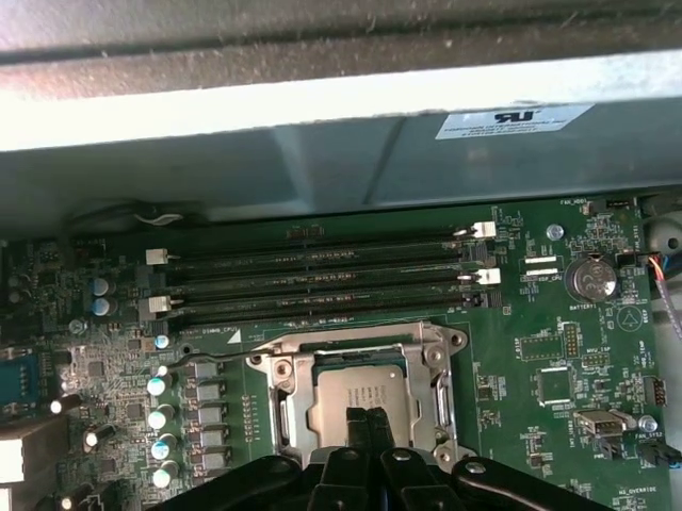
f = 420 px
Please tell me whether the surface at x=550, y=278 or the surface at x=42, y=194 is farther from the camera.
[A] the surface at x=550, y=278
[B] the surface at x=42, y=194
A
Distance of the surface at x=410, y=457 from the lens?
[A] 11.1 cm
[B] 7.8 cm
A
Distance of the surface at x=480, y=144 from the lens?
[A] 19.8 cm
[B] 3.2 cm
[C] 5.8 cm
[D] 10.7 cm
D
